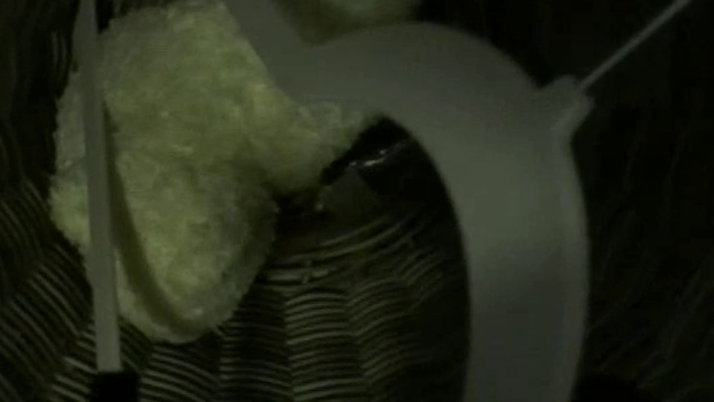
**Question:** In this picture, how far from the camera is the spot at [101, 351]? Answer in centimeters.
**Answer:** 31.2

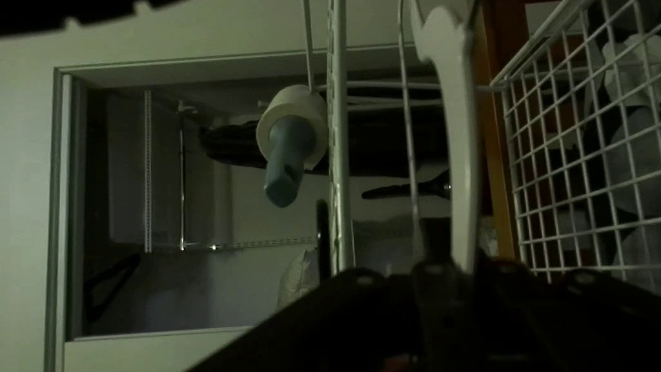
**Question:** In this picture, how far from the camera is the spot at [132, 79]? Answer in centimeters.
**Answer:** 162.4

